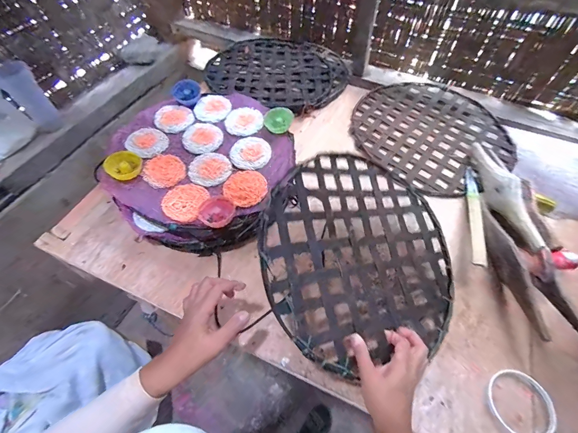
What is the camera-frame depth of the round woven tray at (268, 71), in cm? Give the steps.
Edge pixels: (212, 57), (346, 86)
True size parallel to the image plane ≈ 40.1 cm
Size in pixels = √((346 - 212)² + (86 - 57)²) = 137 px
Focal length ≈ 300 px
Depth = focal length × true size / size in pixels = 300 × 40.1 / 137 = 87.8 cm
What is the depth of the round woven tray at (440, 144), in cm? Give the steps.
Edge pixels: (384, 86), (512, 169)
True size parallel to the image plane ≈ 38.5 cm
Size in pixels = √((512 - 384)² + (169 - 86)²) = 153 px
Depth = focal length × true size / size in pixels = 300 × 38.5 / 153 = 75.5 cm
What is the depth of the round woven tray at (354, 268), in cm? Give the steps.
Edge pixels: (354, 154), (354, 381)
True size parallel to the image plane ≈ 36.1 cm
Size in pixels = 381 - 154 = 227 px
Depth = focal length × true size / size in pixels = 300 × 36.1 / 227 = 47.7 cm
